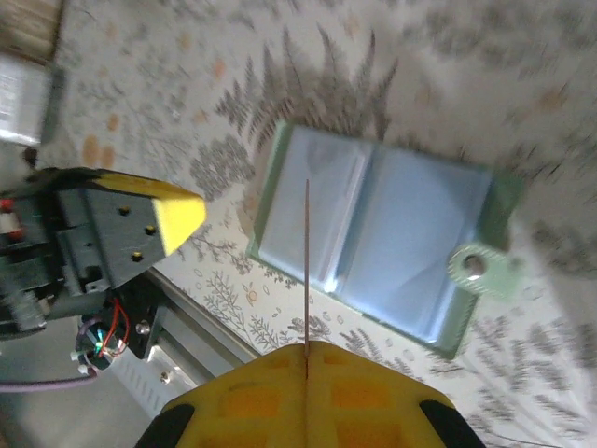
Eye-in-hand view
need distance the open holder at pixel (392,233) to point (426,82)
Reply in plain English.
Best guess: 9.0 centimeters.
What is the distance between the camera and the open holder at pixel (392,233)? Reply in plain English.
Roughly 20.8 centimeters from the viewpoint.
Which is nearer to us in this shot, point (79,373) or point (441,271)? Reply in plain English.
point (441,271)
How far back from the lens is point (99,375)? Reply in plain English.
I'd estimate 40.7 centimeters.
